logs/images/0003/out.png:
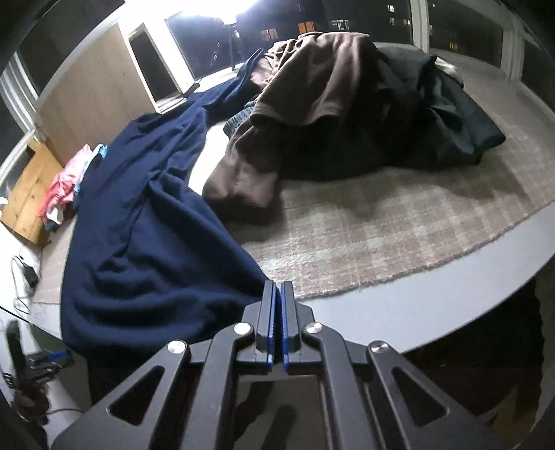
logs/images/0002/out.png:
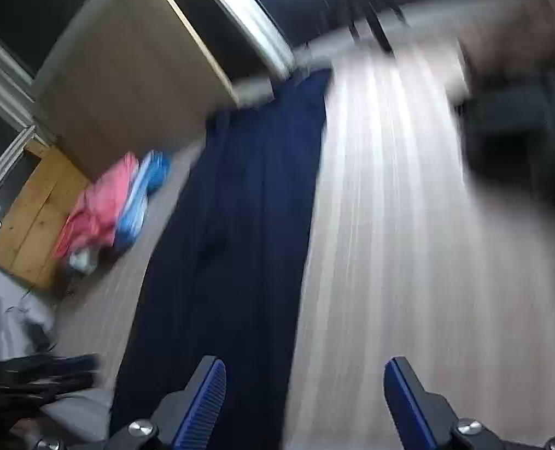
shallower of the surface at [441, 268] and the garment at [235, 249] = surface at [441, 268]
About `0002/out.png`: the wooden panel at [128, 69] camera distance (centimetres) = 67.0
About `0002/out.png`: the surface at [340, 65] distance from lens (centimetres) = 56.1
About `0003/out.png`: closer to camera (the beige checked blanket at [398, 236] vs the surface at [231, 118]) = beige checked blanket at [398, 236]
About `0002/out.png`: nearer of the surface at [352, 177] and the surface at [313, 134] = surface at [352, 177]
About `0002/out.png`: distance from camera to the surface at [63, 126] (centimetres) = 83.0
